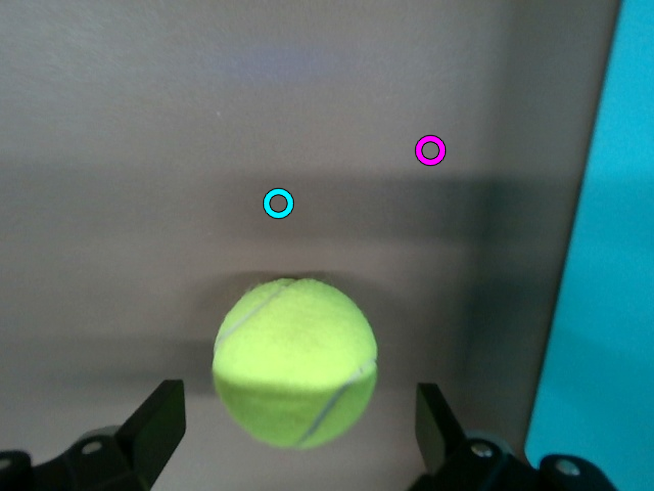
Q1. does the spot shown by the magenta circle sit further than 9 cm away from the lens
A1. yes

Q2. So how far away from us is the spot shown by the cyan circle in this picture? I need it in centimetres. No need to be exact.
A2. around 18 cm

